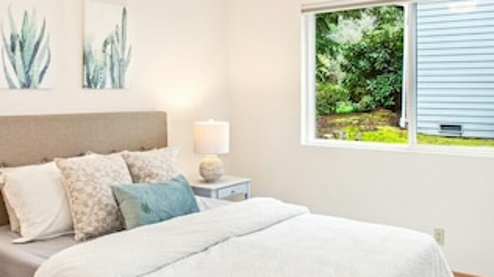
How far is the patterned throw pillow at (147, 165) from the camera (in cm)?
346.3
